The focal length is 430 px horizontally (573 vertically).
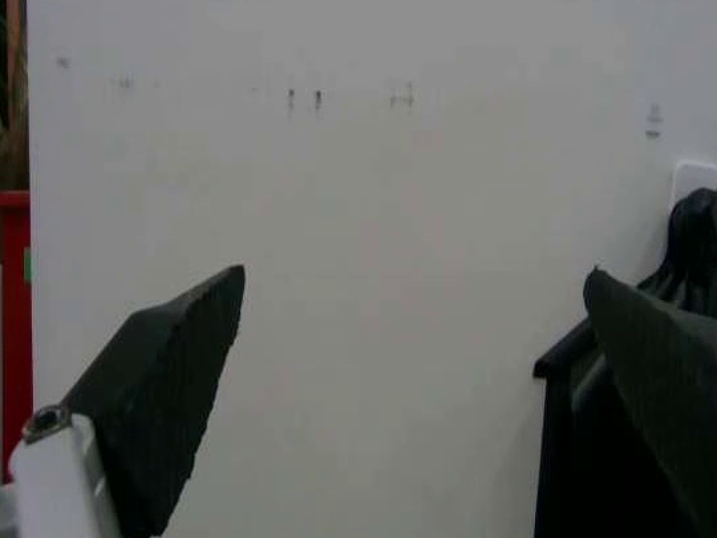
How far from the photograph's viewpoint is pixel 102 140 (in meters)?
0.490

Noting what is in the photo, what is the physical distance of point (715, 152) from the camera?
0.453 meters

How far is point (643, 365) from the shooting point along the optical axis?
9.7 centimetres

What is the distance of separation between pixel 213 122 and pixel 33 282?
0.821ft

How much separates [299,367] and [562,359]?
29.7 centimetres

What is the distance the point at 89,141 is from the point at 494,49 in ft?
1.495

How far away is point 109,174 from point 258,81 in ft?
0.610

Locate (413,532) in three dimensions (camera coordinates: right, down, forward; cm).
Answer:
(6.6, 23.4, 49.8)

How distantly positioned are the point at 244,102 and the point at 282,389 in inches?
9.67

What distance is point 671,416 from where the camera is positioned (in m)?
0.087

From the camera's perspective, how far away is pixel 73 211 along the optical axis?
49.6 centimetres

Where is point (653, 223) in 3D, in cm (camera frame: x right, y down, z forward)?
(33.0, -3.8, 46.1)

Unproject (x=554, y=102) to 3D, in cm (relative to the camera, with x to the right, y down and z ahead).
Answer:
(21.6, -13.7, 46.2)

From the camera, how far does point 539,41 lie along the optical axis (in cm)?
46.0

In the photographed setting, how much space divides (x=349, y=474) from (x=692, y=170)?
1.516 ft

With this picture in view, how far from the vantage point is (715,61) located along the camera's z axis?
0.448 meters

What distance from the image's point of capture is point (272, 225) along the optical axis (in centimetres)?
48.7

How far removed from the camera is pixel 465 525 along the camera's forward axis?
0.494 meters
